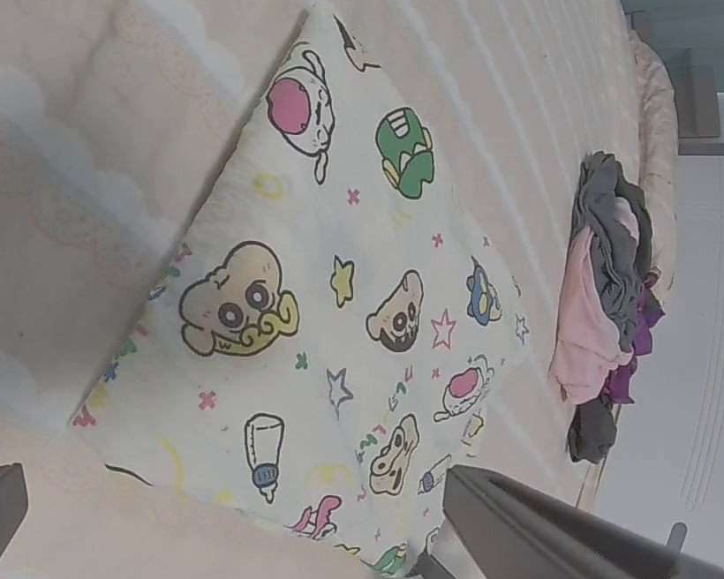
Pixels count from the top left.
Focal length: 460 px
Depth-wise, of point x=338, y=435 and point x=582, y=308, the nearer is point x=338, y=435.
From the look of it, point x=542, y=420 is 654 millimeters from the camera.
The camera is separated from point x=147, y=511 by 173 millimeters.
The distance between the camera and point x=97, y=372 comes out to 148 millimeters.
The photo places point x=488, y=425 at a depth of 479 millimeters.
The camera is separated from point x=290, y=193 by 171 millimeters.
